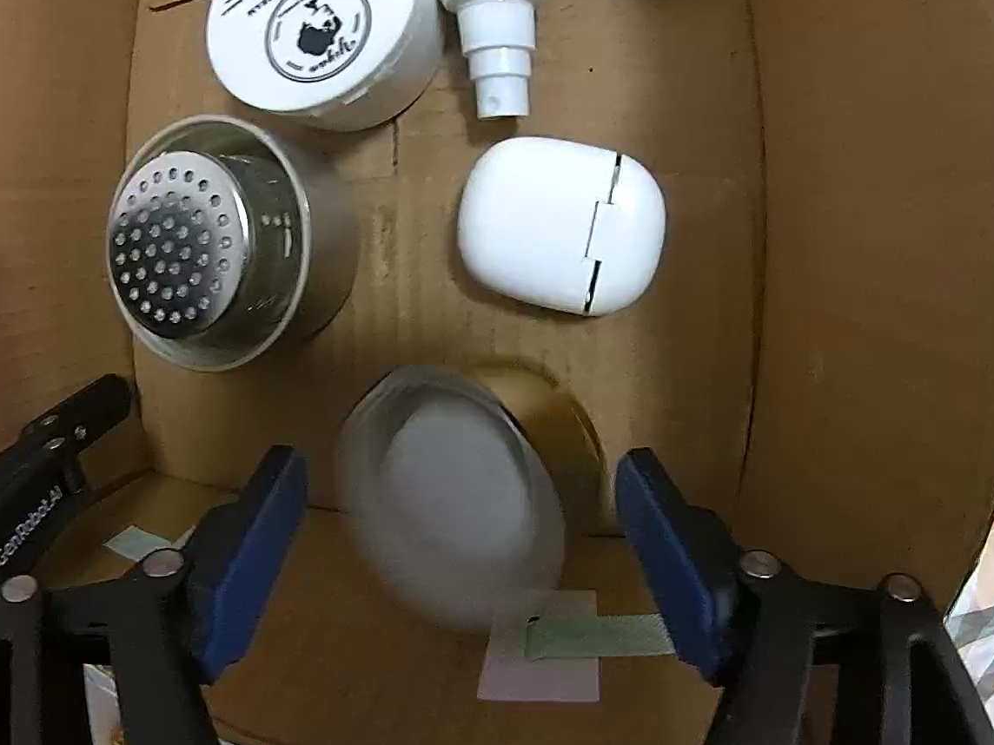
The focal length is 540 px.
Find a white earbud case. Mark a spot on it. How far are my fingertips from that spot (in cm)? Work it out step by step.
Where the fingertips would meet: at (463, 463), depth ~ 12.9 cm
White earbud case: at (561, 226), depth ~ 13.6 cm
Ahead = object depth - fingertip depth = 13.6 - 12.9 = 0.7 cm
Right of the fingertips ~ 2.5 cm
Down from the fingertips ~ -6.0 cm
Distance = sqrt(ahead**2 + right**2 + down**2) = sqrt(0.7**2 + 2.5**2 + (-6.0)**2) = 6.5 cm
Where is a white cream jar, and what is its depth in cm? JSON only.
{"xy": [325, 22], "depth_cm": 13.0}
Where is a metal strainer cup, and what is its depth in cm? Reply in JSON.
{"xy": [221, 256], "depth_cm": 12.0}
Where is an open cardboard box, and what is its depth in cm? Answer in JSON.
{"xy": [855, 213], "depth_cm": 9.2}
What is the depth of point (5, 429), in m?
0.136
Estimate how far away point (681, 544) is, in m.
0.078
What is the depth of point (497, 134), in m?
0.162
